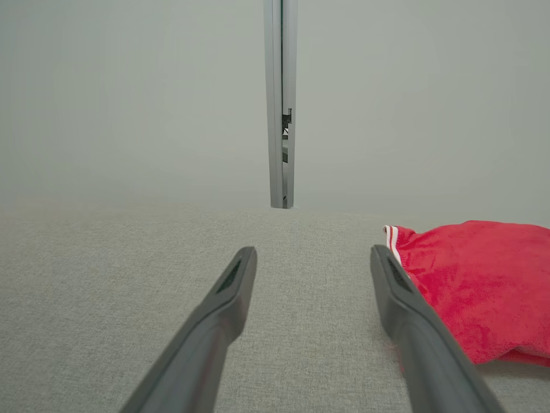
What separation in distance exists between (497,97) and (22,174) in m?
1.305

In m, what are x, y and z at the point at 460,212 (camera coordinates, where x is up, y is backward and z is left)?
(-0.014, -0.732, -0.515)

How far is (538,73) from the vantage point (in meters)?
0.576

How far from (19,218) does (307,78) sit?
0.610 m

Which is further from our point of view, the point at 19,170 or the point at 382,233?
the point at 19,170

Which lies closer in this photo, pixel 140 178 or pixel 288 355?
pixel 288 355

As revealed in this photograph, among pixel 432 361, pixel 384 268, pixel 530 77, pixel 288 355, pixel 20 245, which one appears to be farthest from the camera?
pixel 530 77

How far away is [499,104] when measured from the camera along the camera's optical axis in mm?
617

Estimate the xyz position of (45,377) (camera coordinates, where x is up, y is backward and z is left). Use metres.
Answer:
(-0.126, -0.213, 0.170)

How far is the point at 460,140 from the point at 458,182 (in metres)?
0.112

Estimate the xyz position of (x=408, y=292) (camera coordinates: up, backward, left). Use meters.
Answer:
(-0.025, -0.077, -0.039)

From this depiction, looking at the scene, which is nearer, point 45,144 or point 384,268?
point 384,268

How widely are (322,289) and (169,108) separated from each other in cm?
65.5

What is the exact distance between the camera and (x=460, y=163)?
26.96 inches

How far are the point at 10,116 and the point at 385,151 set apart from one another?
1010 mm

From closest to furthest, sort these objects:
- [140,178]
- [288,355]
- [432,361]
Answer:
1. [432,361]
2. [288,355]
3. [140,178]

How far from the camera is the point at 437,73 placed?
625 mm

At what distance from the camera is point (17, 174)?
2.995ft

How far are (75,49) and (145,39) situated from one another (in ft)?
0.596

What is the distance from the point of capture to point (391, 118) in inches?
26.79

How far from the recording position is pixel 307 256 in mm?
348

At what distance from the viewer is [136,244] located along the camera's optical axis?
1.226 feet

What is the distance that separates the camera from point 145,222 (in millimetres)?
438
